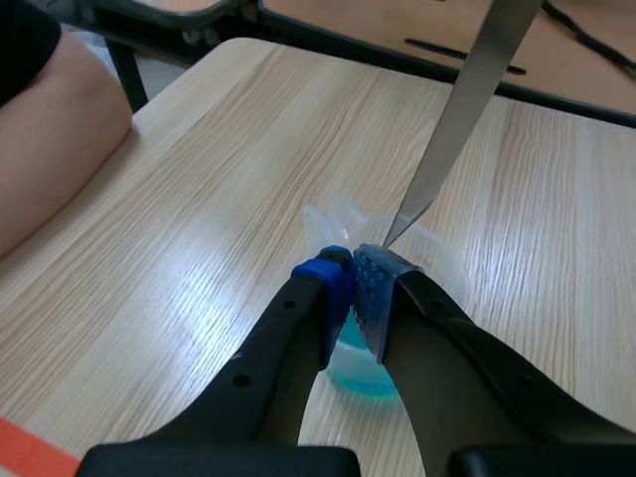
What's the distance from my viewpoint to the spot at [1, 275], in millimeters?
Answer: 312
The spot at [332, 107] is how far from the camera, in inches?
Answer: 18.6
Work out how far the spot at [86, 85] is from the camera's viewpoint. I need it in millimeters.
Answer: 360
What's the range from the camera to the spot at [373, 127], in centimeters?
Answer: 44.9
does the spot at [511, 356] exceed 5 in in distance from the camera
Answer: No.
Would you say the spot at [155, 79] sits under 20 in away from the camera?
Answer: No.
